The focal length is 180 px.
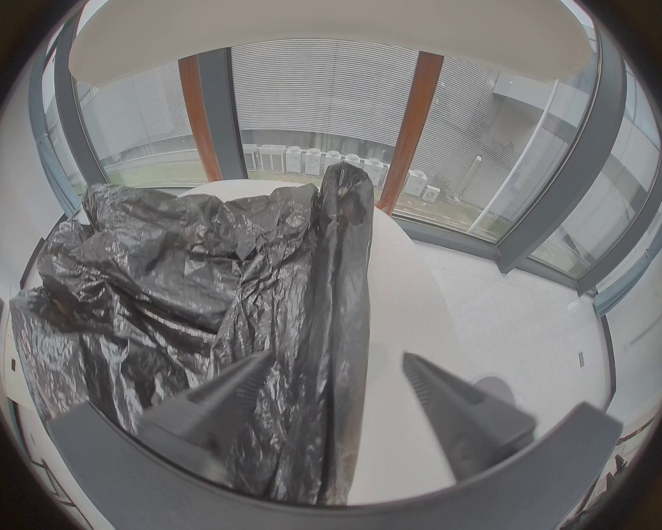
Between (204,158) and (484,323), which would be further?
(484,323)

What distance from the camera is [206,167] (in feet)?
0.766

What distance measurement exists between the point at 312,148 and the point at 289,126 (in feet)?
0.402

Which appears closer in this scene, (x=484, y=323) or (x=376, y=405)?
(x=376, y=405)

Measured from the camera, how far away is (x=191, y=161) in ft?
2.158

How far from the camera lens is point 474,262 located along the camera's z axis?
2.611 feet

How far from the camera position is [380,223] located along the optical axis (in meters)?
0.192

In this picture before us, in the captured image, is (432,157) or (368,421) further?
(432,157)

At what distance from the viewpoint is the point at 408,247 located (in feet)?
0.591

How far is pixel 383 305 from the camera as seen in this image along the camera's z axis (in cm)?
13.3

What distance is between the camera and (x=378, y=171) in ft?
2.204

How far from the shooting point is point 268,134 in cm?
59.0

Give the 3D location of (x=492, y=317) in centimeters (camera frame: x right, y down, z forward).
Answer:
(72.2, 23.0, 61.9)

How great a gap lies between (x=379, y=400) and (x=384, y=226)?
0.163 metres

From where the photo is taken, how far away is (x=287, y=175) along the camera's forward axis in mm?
738

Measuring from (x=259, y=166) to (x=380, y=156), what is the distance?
52.5 cm

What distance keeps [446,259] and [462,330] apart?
35.1cm

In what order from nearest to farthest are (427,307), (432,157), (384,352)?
(384,352) → (427,307) → (432,157)

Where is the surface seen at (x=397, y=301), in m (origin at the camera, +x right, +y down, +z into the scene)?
(0.052, 0.028, 0.136)

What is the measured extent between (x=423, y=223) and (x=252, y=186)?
2.795 ft

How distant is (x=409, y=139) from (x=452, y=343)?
0.767 ft

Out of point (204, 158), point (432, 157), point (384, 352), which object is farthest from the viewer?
point (432, 157)

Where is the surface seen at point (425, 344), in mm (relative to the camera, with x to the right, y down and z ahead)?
(69, 58, 117)
